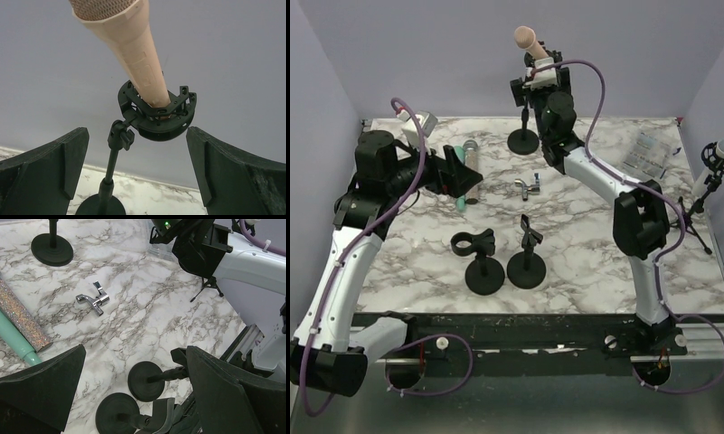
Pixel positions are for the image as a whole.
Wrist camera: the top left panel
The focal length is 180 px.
In the direction the gripper is pointing, how far off is the microphone at (x=129, y=49), in cm? Answer in JSON.

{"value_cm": 3.2}

In the direction the gripper is pointing, how far off is the clip at (x=156, y=118), in cm? Answer in JSON.

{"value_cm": 4.5}

lateral delta fingertips to the microphone at (x=129, y=49)
(Unit: cm) Answer in JSON. Count right as positive.

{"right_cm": -0.4}

Is the pointing axis of your fingers within 3.2 centimetres of the clip at (x=156, y=118)? Answer in JSON.

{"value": false}

